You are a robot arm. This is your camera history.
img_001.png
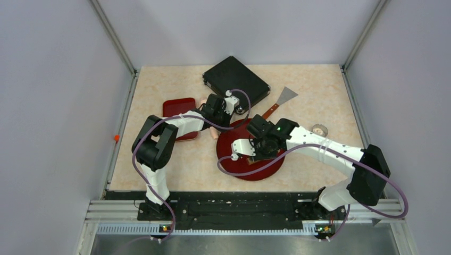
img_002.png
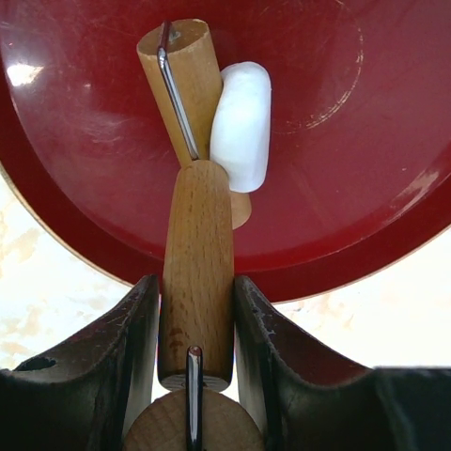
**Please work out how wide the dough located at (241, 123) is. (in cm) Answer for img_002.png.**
2.4 cm.

